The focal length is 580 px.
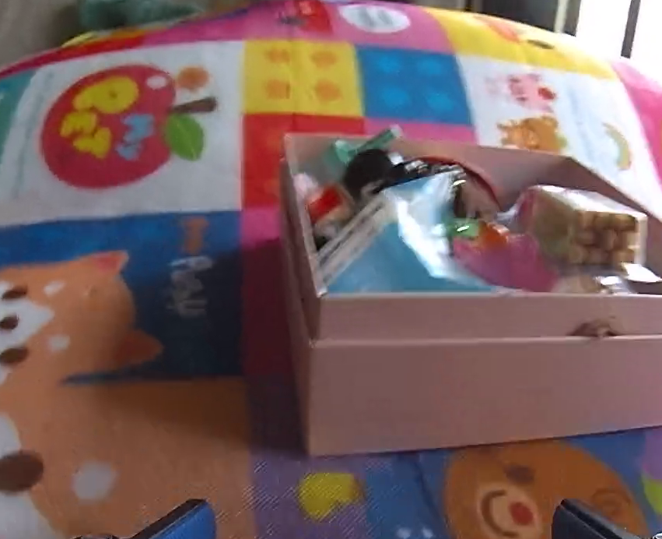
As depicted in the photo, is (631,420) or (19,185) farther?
(19,185)

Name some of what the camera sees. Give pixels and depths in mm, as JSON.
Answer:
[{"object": "colourful cartoon-patterned play mat", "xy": [82, 394], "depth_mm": 233}, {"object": "pink cardboard box", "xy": [523, 349], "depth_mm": 198}]

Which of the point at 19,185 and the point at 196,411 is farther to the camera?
the point at 19,185

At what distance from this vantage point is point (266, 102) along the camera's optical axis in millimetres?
471

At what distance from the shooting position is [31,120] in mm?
435

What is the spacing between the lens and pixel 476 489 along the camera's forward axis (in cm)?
19.8

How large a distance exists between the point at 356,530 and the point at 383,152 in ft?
0.60

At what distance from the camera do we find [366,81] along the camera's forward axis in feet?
1.64

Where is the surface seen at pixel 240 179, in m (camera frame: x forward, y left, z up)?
(0.434, 0.068, 0.068)

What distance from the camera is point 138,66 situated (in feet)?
1.56

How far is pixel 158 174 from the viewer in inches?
16.78

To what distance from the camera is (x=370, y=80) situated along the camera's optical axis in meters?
0.50

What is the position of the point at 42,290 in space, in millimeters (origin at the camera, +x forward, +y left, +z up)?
(308, 166, -7)

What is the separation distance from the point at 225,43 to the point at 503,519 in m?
0.46

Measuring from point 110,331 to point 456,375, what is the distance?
173mm

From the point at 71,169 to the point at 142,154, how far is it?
0.189ft

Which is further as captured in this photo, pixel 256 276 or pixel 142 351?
pixel 256 276

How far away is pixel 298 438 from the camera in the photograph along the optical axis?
0.22 m
